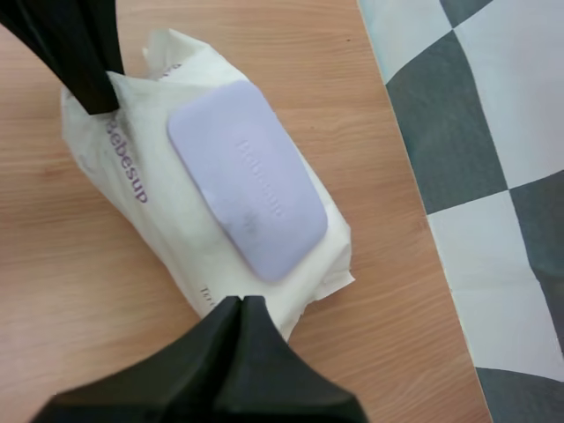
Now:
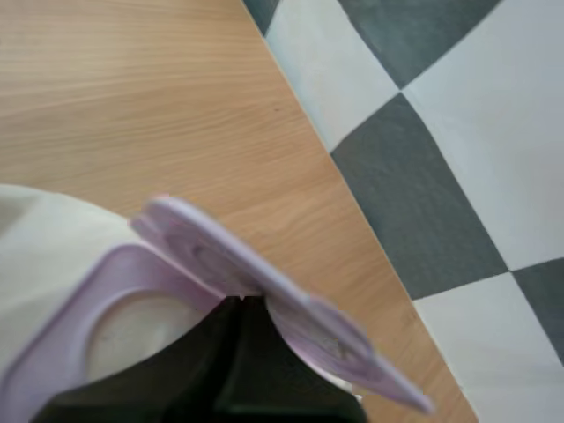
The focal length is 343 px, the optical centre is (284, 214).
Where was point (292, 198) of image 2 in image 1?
[344, 110]
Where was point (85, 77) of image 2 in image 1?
out of view
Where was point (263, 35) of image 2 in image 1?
out of view
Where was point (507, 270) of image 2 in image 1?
[506, 188]
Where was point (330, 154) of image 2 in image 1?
[385, 85]
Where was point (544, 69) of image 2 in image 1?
out of view
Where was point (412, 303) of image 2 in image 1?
[426, 216]
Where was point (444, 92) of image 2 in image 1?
[488, 31]
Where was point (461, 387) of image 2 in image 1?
[450, 289]
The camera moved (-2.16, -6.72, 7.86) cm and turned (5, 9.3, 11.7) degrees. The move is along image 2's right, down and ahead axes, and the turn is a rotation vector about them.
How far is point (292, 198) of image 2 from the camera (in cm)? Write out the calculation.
In image 1: (344, 110)
Lens distortion: small
Corrected for the turn = (344, 110) rotated by (-5, -9.3, -11.7) degrees = (269, 139)
Parallax in y = 139 − 198 = -59 px
Pixels from centre = 139 − 214 = -75 px
Depth = (focal length × move down − pixels from centre × move ahead) ÷ parallax = (343 × (-6.72) − (-75) × 7.86) ÷ (-59) = (-2304.96 − (-589.5)) ÷ (-59) = -1715.46 ÷ (-59) = 29.1 cm
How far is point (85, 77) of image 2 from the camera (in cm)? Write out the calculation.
In image 1: out of view, so can't triangulate
Estimated depth ≈ 25.3 cm
